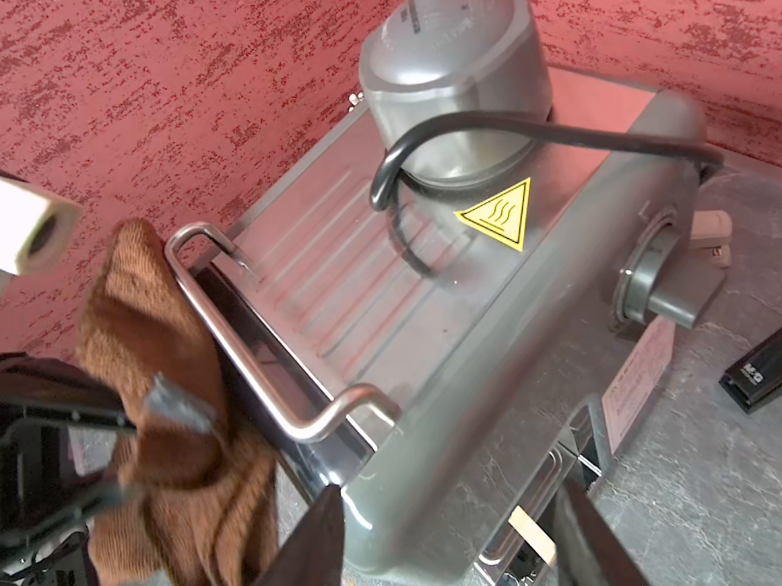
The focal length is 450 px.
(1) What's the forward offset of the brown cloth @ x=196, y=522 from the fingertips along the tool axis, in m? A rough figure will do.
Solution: 0.06 m
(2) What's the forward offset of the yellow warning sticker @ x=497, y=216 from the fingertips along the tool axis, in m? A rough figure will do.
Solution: 0.10 m
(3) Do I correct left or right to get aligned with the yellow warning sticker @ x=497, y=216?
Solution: right
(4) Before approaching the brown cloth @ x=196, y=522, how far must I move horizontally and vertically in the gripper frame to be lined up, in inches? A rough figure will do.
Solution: left 4 in, down 4 in
